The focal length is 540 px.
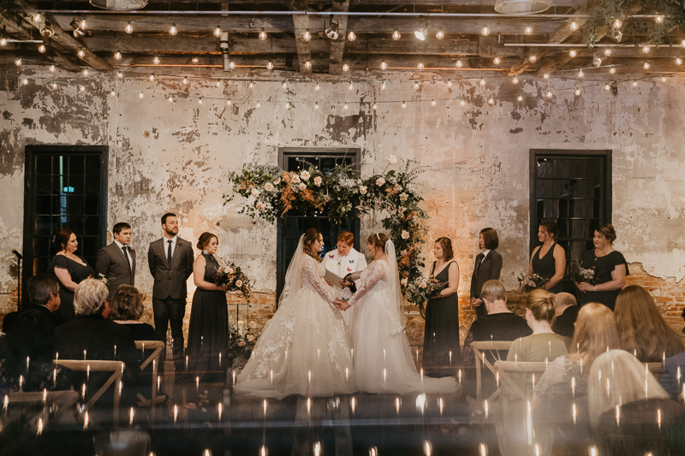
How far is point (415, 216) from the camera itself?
285 inches

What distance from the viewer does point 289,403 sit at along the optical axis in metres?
4.80

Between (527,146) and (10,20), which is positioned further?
(527,146)

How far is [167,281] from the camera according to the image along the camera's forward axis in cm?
675

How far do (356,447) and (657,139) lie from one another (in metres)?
7.02

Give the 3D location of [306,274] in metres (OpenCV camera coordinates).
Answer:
(-0.39, 0.49, 5.71)

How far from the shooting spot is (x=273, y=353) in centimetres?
546

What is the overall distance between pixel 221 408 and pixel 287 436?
0.95m

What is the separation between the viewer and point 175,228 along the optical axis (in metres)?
6.83

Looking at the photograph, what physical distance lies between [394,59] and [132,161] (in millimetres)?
4054

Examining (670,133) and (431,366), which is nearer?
(431,366)

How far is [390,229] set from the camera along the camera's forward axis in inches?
301

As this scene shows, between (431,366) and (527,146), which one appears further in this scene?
(527,146)

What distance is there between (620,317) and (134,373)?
351cm

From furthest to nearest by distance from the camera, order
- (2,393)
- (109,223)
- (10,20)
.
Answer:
(109,223)
(10,20)
(2,393)

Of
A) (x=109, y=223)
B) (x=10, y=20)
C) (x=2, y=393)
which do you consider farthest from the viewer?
(x=109, y=223)

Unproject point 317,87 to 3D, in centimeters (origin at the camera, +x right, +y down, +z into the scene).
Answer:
(-36, -202, 776)

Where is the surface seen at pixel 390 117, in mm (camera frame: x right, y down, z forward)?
(708, -1646, 8016)

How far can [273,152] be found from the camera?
312 inches

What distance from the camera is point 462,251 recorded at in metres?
7.96

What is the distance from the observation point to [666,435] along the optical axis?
11.2 feet

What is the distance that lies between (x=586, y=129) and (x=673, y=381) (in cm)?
562

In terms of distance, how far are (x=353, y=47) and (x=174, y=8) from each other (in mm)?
2220
